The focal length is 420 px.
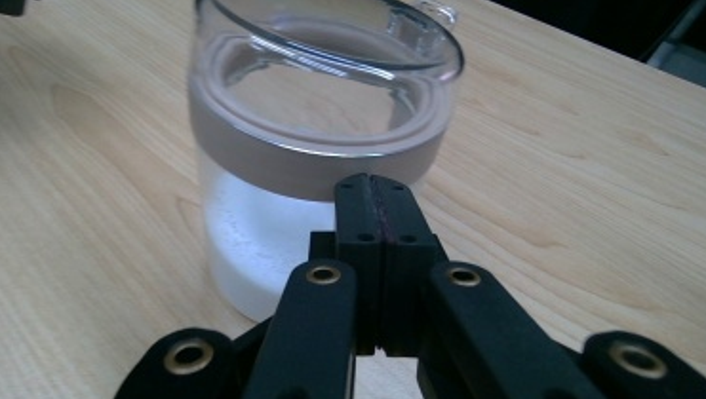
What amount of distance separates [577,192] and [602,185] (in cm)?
2.5

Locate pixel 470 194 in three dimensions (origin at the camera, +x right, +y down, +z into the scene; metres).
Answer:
(0.067, -0.003, 0.240)

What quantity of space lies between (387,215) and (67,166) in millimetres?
186

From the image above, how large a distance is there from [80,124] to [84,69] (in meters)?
0.060

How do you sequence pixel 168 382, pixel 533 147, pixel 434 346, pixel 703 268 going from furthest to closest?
pixel 533 147 > pixel 703 268 > pixel 434 346 > pixel 168 382

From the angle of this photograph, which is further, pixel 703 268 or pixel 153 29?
pixel 153 29

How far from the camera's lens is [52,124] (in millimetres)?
217

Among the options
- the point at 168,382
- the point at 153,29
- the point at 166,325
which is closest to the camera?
the point at 168,382

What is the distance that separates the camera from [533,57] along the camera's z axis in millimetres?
396

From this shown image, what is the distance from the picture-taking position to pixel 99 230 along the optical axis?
0.176 m

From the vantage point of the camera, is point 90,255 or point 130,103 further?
point 130,103

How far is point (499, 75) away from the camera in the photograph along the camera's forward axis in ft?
1.172

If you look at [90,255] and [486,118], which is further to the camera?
[486,118]

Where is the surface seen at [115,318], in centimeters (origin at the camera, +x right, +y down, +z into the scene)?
(-8.9, 4.5, 15.1)

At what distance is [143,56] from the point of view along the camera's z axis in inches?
11.04

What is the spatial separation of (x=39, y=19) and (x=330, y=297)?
35.2 centimetres

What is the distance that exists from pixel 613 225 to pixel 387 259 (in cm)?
21.9

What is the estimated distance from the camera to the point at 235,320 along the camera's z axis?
6.29 inches

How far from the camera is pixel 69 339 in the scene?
0.143 metres

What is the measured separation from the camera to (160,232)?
182mm

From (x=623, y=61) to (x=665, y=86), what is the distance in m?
0.047

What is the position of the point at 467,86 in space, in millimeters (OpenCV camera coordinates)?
(90, -90, 332)

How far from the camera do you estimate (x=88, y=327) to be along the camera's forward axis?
147mm
